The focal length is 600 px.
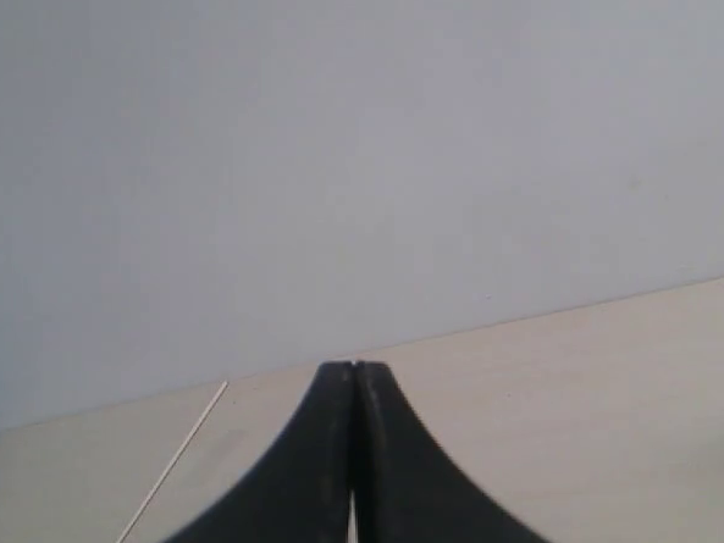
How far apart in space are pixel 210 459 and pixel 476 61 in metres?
0.474

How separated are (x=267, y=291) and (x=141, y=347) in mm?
194

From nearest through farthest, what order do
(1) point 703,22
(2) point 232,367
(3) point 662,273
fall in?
(1) point 703,22 < (3) point 662,273 < (2) point 232,367

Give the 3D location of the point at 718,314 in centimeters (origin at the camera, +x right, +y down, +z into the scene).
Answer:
(33.7, 4.0, 58.2)

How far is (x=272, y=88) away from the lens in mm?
606

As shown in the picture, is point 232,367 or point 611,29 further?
point 232,367

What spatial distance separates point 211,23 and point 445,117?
0.249m

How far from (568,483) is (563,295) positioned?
27.6cm

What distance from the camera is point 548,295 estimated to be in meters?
0.676

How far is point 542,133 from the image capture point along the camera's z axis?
0.598 meters

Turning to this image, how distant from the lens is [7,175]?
2.242 feet

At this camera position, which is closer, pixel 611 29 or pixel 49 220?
pixel 611 29

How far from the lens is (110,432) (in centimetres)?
75.1

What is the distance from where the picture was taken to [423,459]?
8.2cm

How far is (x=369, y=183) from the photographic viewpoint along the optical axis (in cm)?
64.0

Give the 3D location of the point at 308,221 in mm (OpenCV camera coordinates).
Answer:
(-60, -56, 668)

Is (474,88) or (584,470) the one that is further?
(474,88)

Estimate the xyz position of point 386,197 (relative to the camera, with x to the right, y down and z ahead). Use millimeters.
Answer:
(26, -80, 645)

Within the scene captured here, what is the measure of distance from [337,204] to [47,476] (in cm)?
45.3

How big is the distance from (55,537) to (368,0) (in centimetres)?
58.2

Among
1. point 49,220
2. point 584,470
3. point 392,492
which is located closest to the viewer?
point 392,492

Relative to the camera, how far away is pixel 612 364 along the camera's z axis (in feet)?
1.830

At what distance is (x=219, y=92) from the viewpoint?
0.614 meters
